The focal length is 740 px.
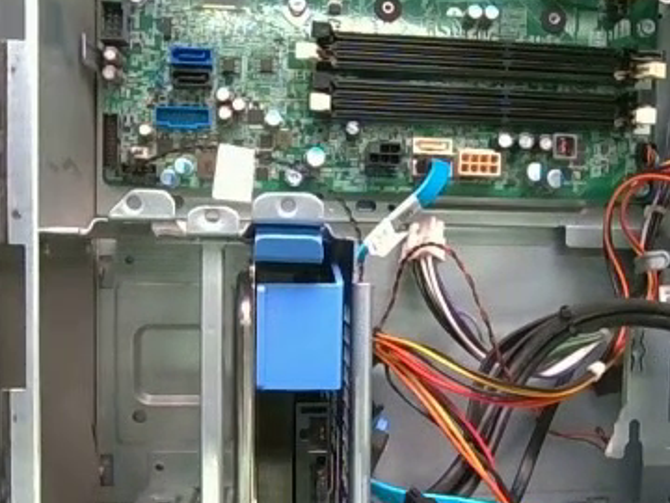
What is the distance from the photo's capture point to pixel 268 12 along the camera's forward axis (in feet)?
1.057

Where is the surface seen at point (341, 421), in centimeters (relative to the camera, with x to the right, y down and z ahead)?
(0.2, 4.5, 19.1)

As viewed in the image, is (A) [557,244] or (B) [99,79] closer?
(B) [99,79]

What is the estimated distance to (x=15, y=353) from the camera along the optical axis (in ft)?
0.549

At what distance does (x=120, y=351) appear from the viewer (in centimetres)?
33.2

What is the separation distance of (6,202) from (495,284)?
231mm

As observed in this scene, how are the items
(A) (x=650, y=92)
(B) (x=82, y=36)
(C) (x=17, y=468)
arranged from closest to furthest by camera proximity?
(C) (x=17, y=468) < (B) (x=82, y=36) < (A) (x=650, y=92)

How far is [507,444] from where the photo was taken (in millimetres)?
341

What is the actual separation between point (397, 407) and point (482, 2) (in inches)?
7.30

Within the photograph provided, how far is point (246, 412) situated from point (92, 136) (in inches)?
6.61

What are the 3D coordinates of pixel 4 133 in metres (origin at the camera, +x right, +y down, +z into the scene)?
(-0.072, -0.026, 0.166)

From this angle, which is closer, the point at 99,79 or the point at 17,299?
the point at 17,299

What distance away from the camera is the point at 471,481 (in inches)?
10.88

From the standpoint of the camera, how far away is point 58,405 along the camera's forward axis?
0.882ft

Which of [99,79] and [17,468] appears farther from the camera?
[99,79]

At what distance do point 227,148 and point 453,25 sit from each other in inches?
4.84

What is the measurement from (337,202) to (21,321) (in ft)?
0.589

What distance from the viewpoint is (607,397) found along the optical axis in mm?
351

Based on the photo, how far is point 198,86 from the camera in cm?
31.5

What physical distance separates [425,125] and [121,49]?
0.436ft

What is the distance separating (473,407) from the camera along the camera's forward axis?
0.955 ft

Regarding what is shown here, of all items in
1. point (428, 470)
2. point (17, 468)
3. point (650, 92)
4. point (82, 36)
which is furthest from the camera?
point (428, 470)

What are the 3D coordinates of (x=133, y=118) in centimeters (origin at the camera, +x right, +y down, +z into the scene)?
(-8.5, -5.6, 31.8)
